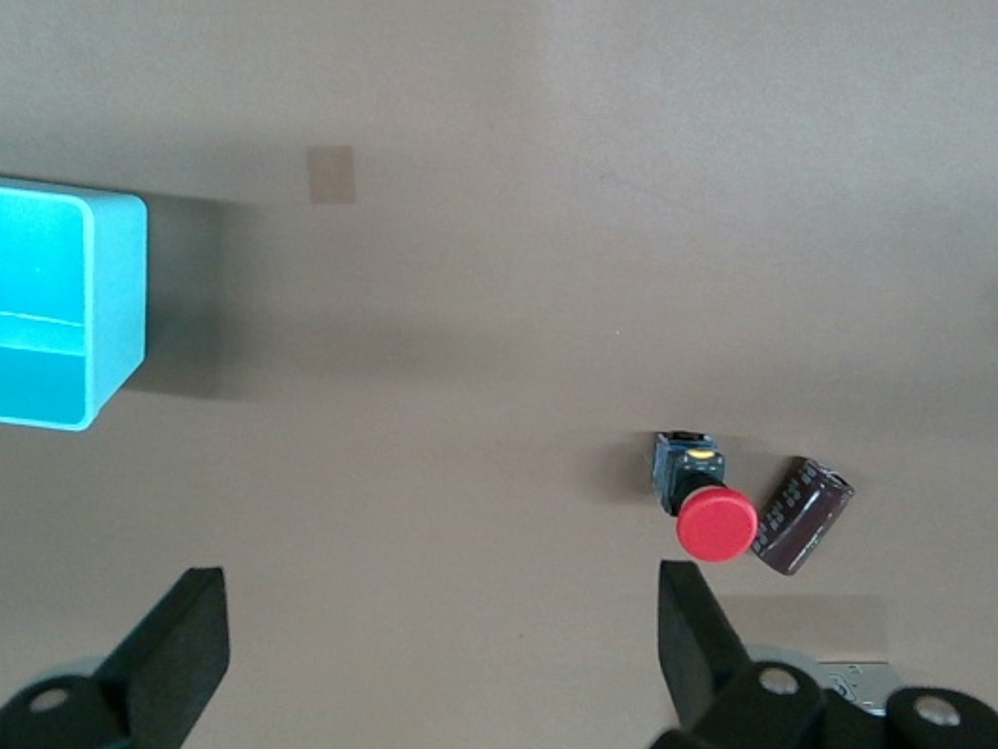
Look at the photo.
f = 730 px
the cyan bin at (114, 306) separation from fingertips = 0.26 metres
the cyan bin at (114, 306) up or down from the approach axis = up
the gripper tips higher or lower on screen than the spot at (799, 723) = higher
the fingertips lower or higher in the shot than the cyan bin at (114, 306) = lower
